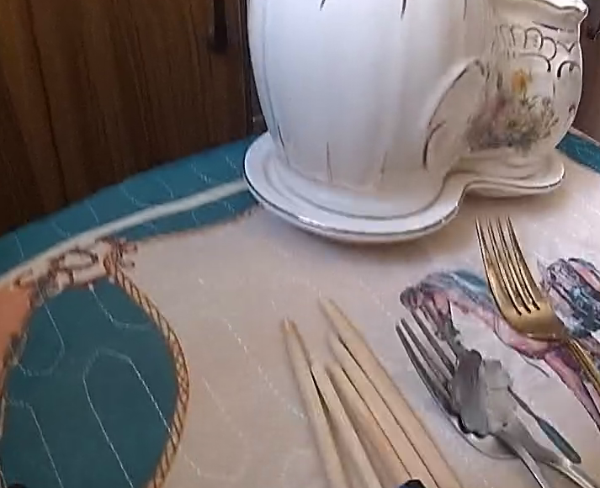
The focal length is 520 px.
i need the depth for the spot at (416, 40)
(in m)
0.158 metres
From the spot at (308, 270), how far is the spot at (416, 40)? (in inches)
4.0 inches
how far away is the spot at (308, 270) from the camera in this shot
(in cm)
21.4 centimetres
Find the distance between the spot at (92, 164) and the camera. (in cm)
45.1 centimetres
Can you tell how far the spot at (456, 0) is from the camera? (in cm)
15.5 centimetres
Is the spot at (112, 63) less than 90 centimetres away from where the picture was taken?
yes
